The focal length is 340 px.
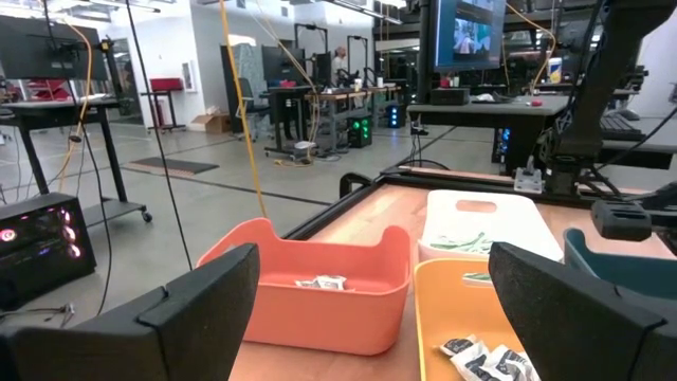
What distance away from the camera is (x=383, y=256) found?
16.39 inches

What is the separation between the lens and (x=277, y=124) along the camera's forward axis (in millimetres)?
3724

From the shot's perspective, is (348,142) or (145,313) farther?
(348,142)

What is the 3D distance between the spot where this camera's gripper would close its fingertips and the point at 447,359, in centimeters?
24.2

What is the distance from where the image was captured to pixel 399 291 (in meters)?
0.29

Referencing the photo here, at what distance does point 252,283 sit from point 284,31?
5019 millimetres

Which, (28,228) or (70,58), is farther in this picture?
(70,58)

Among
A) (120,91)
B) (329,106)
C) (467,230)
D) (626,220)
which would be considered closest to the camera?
(626,220)

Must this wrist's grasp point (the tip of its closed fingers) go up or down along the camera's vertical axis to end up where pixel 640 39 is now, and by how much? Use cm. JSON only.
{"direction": "up", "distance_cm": 23.0}

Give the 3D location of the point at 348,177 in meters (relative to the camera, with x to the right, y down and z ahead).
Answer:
(0.016, -0.036, 0.763)

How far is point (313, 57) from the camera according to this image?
3.96m

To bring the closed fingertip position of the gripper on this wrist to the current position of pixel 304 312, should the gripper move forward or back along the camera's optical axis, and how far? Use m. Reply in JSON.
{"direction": "forward", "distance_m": 0.188}

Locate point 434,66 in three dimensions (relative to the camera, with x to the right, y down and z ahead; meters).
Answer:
(0.293, -0.402, 1.076)

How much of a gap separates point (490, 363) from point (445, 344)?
0.04m

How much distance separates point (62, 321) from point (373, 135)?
377.7 centimetres

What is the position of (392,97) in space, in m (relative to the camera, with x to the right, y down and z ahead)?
(0.723, -1.342, 4.799)

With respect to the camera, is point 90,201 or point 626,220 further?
point 90,201

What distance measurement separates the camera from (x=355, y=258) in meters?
0.42

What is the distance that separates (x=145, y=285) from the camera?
169.4cm

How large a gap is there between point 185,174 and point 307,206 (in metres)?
1.56

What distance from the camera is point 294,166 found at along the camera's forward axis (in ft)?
11.41

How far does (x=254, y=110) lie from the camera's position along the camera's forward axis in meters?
3.99

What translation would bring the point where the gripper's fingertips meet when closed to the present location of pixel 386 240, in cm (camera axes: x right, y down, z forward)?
(4.4, 3.8, 30.4)

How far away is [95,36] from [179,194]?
1.25 m

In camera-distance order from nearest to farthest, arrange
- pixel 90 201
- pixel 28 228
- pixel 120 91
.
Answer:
1. pixel 28 228
2. pixel 120 91
3. pixel 90 201

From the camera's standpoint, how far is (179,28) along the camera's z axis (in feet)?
14.72

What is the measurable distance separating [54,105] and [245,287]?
2.51m
